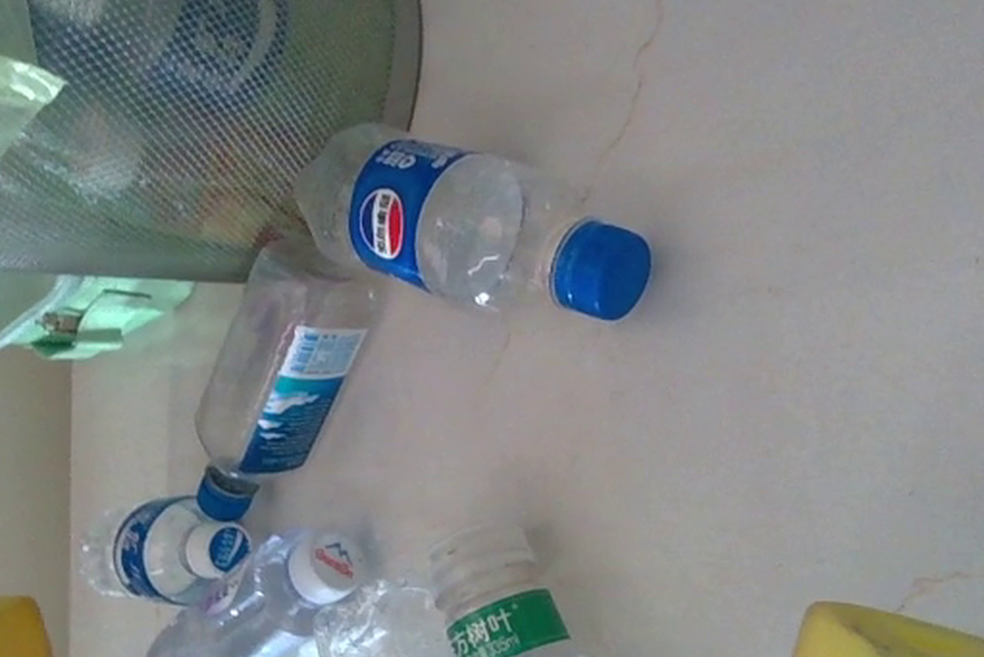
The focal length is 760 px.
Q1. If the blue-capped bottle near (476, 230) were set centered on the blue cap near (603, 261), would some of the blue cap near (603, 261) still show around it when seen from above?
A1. no

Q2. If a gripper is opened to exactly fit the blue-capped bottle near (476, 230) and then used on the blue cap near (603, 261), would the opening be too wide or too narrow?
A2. too wide

